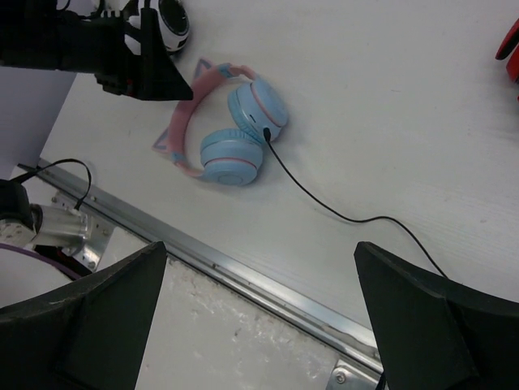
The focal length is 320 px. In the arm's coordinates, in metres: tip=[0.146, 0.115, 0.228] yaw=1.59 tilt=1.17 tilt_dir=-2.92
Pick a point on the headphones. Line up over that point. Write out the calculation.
Headphones: at (231, 152)
Spot straight below the gripper: (357, 271)
Error right in the picture ≈ -0.123 m
Error up in the picture ≈ 0.141 m
Picture right, in the arm's axes = (cos(yaw), sin(yaw)) = (cos(1.59), sin(1.59)) = (-0.019, 1.000)
Picture up, in the arm's axes = (-sin(yaw), cos(yaw)) = (-1.000, -0.019)
Move = error right × picture right + error up × picture up = -0.123 × (-0.019, 1.000) + 0.141 × (-1.000, -0.019) = (-0.139, -0.126) m
Goal = tip + move = (0.146, 0.115) + (-0.139, -0.126) = (0.007, -0.011) m
Distance to move = √((-0.139)² + (-0.126)²) = 0.188 m
Already lined up (within 0.02 m)? 0.188 ≥ 0.02, so no
